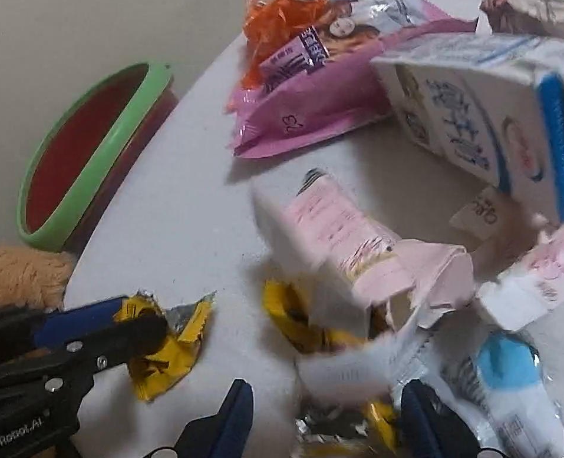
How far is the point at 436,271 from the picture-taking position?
10.9 centimetres

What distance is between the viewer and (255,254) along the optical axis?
19.1 cm

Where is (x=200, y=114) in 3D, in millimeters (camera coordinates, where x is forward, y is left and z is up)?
(288, 69, 97)

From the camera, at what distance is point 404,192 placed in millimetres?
170

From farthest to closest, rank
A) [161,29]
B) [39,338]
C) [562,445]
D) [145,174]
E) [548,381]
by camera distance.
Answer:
[161,29] > [145,174] > [39,338] > [548,381] > [562,445]

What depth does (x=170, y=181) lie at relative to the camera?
0.850 feet

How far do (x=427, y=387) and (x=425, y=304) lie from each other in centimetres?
2.7

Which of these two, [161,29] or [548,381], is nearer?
[548,381]

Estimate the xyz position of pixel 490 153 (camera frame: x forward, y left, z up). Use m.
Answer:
(0.110, -0.071, 0.030)

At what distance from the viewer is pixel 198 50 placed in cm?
61.2

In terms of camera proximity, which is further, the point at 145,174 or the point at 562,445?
the point at 145,174

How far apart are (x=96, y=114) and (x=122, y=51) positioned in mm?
167

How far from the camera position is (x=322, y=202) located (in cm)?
12.9

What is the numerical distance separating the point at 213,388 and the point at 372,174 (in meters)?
0.135

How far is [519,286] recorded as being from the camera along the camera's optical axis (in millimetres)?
97

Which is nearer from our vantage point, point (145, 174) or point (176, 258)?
point (176, 258)

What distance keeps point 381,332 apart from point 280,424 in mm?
71

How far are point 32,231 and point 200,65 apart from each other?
1.429ft

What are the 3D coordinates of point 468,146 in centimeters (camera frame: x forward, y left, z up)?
(12.5, -7.0, 3.5)

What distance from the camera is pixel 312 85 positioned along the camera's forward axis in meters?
0.179

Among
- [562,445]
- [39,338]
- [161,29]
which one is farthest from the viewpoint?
[161,29]

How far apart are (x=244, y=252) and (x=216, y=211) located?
0.040 meters

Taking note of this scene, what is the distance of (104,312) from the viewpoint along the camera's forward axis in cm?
16.4
